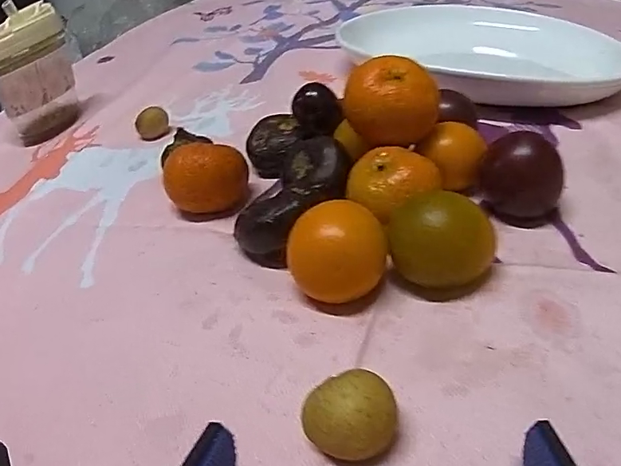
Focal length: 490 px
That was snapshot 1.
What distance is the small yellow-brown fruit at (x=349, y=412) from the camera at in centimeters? 12.7 cm.
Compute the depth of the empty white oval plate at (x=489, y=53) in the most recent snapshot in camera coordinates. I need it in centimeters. 40.5 cm.
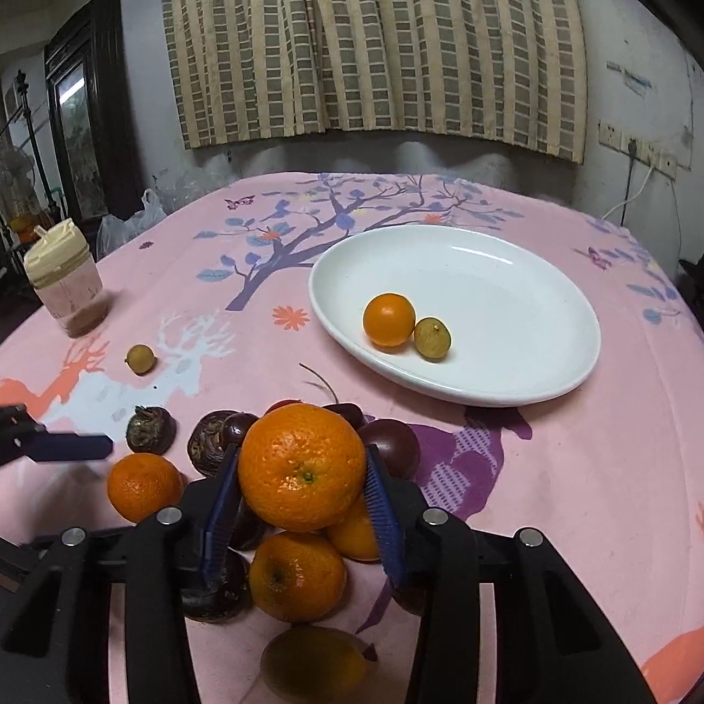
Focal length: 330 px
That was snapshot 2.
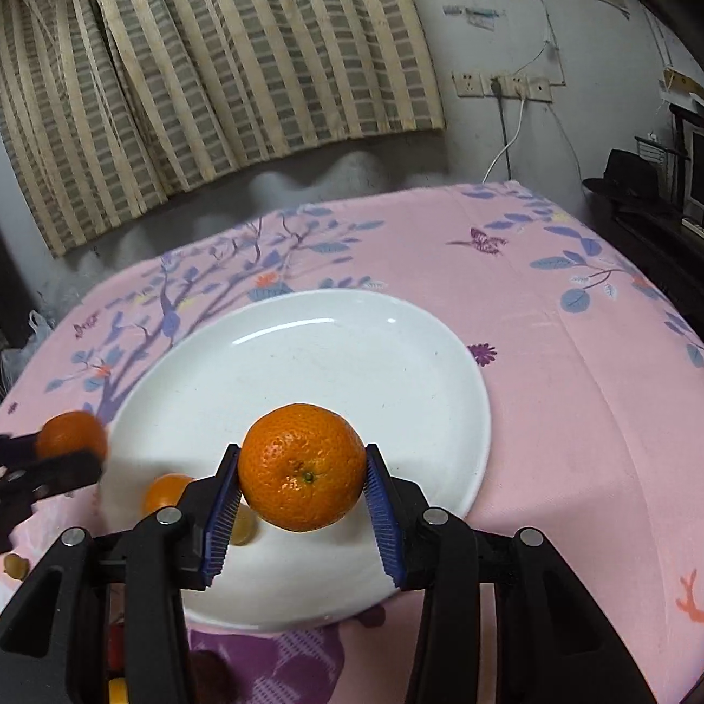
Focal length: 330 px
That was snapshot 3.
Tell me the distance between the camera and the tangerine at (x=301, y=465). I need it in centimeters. 9.8 cm.
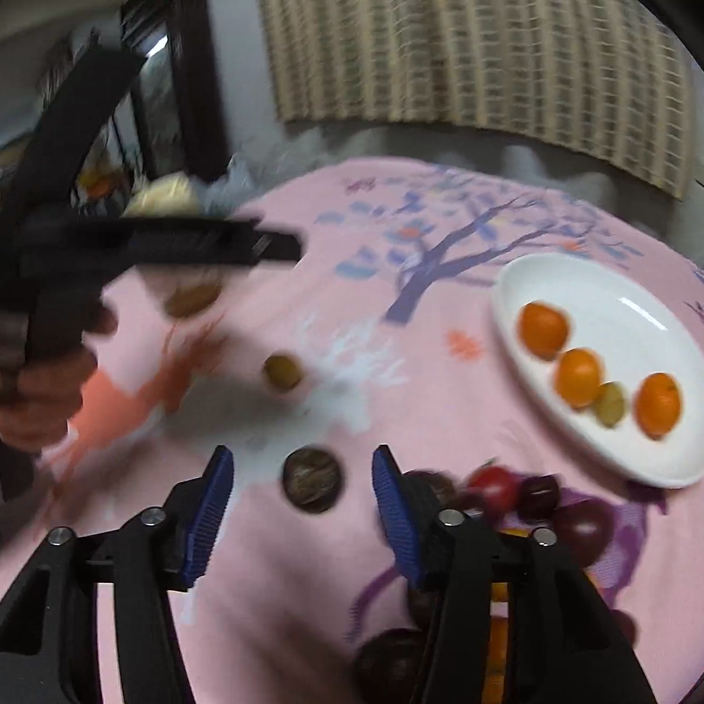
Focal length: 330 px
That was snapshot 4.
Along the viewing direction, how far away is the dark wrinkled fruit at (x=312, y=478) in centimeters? 16.4 cm.
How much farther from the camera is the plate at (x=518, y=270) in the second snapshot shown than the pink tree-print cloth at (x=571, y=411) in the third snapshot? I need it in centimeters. 13.2 cm.
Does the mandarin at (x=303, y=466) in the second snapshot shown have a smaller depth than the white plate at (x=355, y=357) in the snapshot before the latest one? Yes.
